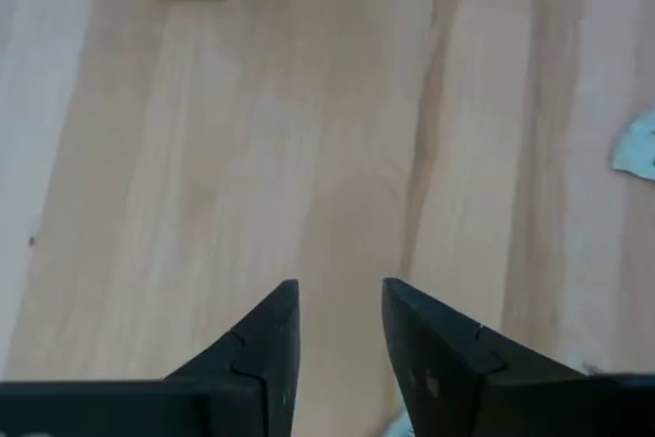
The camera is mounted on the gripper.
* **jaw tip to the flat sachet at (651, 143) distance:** 163 mm.
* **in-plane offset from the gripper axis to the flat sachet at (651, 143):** 142 mm right, 30 mm up.
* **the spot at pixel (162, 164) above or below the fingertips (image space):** Above.
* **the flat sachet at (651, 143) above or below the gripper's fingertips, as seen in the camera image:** Above.
